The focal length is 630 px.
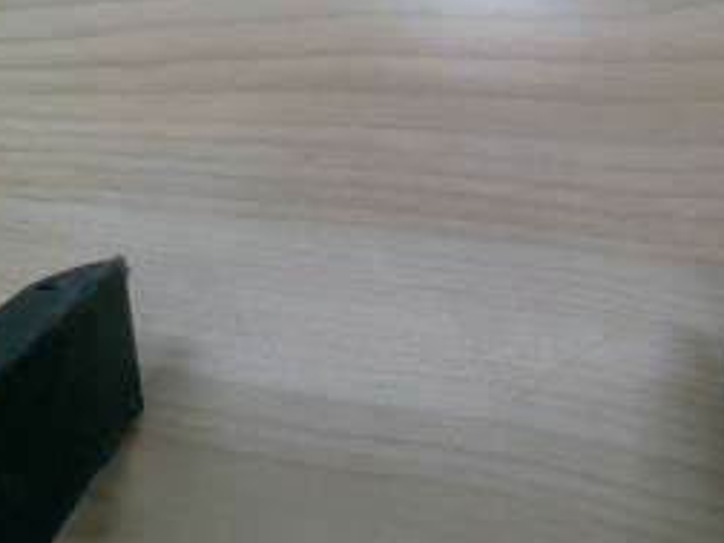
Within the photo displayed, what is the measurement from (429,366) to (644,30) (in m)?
0.085

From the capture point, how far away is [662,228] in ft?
0.347

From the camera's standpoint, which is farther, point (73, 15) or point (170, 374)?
point (73, 15)

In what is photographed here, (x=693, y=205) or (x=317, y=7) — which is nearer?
(x=693, y=205)

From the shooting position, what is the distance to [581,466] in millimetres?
91

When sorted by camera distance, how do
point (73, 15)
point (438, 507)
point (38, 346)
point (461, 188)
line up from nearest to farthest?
point (38, 346) < point (438, 507) < point (461, 188) < point (73, 15)

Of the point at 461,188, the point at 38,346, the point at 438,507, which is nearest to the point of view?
the point at 38,346

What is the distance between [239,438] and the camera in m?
0.095

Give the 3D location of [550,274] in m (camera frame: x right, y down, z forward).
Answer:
(0.031, 0.000, 0.103)

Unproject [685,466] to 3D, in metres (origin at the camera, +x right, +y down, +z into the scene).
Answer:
(0.047, 0.028, 0.090)

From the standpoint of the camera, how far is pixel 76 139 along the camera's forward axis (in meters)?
0.119

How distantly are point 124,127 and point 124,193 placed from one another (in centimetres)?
1.5

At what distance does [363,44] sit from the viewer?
0.126 metres

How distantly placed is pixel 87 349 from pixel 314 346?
3.6cm

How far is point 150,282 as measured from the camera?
0.348 ft

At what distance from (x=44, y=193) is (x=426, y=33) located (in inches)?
3.14

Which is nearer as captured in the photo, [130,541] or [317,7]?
[130,541]

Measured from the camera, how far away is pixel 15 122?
4.76 inches

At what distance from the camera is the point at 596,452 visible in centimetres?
9.2

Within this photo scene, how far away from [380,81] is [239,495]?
0.257ft

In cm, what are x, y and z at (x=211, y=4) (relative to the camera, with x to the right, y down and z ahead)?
(-3.2, -5.7, 13.2)

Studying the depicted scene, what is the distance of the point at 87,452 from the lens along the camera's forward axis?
0.247ft

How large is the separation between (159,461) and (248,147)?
2.21 inches
